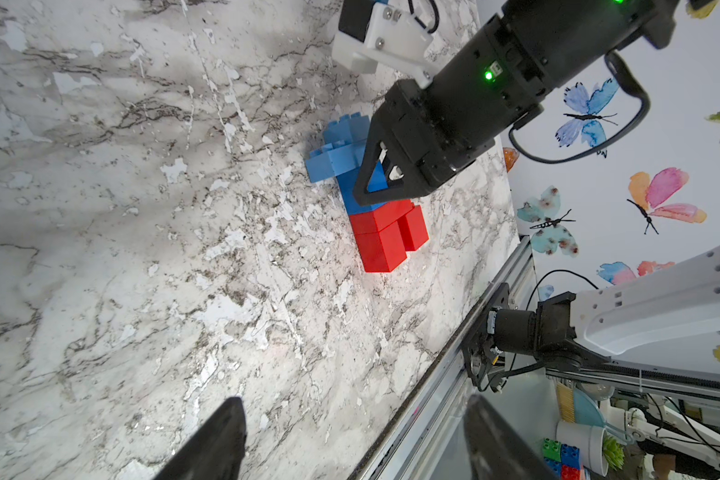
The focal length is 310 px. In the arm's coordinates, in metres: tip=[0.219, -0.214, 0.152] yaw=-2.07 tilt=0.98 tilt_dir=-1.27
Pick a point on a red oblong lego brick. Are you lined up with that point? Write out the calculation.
Red oblong lego brick: pixel (412, 223)
Spot straight below the gripper: (185, 349)
Error right in the picture ≈ 0.189 m
Error up in the picture ≈ 0.096 m
Picture right, in the arm's axes = (cos(yaw), sin(yaw)) = (cos(-2.07), sin(-2.07)) = (-0.479, -0.878)
Picture up, in the arm's axes = (-sin(yaw), cos(yaw)) = (0.878, -0.479)
Move = error right × picture right + error up × picture up = 0.189 × (-0.479, -0.878) + 0.096 × (0.878, -0.479) = (-0.006, -0.212) m
New position = tip + move = (0.219, -0.214) + (-0.006, -0.212) = (0.213, -0.426) m
Length of the move = √((-0.006)² + (-0.212)²) = 0.212 m
Lined up (within 0.02 m)? 0.212 ≥ 0.02, so no
